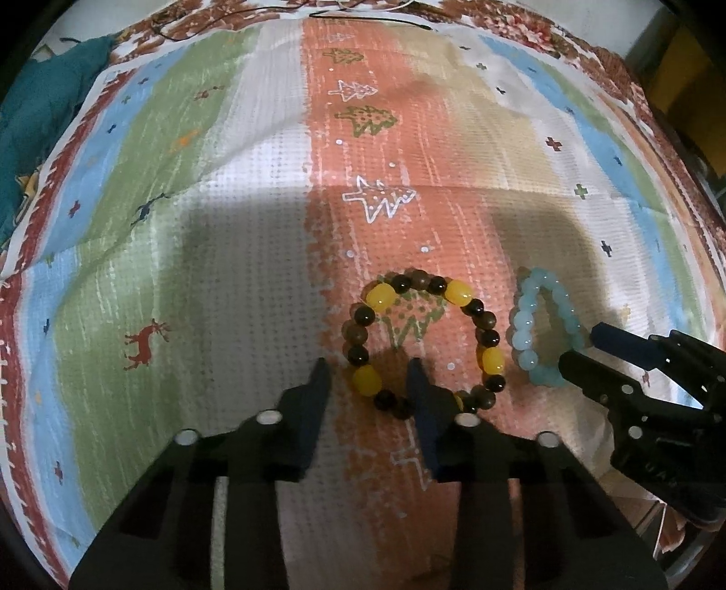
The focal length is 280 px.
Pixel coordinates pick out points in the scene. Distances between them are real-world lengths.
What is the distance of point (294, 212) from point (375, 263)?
0.175 ft

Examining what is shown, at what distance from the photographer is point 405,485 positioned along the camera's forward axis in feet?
0.349

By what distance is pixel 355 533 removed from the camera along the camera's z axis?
0.310 ft

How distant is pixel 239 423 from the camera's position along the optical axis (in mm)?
107

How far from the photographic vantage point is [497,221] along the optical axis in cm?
15.8

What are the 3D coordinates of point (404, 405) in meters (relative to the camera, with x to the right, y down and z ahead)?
(0.016, 0.047, 0.119)

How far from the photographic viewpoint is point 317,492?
3.97 inches

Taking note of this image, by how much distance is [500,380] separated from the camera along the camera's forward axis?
0.124 meters

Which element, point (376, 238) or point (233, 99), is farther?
point (233, 99)

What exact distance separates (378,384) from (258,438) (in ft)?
0.202

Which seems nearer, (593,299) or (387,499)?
(387,499)

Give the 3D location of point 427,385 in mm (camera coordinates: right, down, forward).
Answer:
(22, 31, 98)

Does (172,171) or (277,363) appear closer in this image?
(277,363)

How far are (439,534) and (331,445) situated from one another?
74mm

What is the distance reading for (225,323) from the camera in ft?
0.397

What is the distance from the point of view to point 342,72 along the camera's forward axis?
0.648 ft

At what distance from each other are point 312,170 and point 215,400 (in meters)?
0.135

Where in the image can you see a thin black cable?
[372,16]
